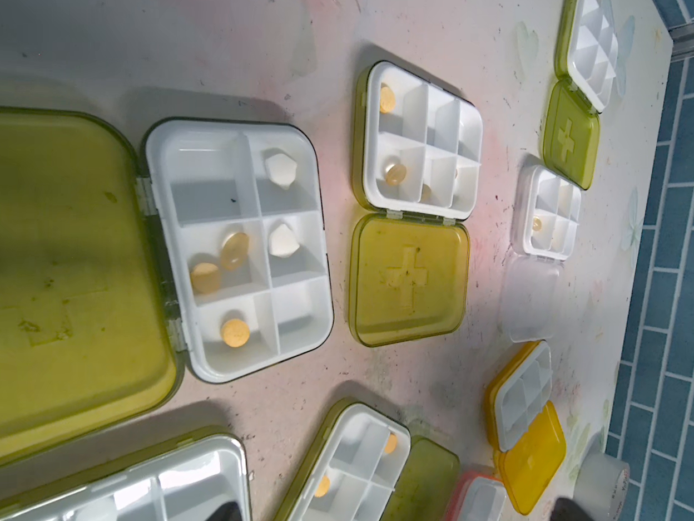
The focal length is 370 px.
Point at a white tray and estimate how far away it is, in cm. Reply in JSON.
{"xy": [217, 196], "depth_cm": 14.1}
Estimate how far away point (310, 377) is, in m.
0.200
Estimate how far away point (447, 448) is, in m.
0.298
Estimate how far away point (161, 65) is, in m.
0.136
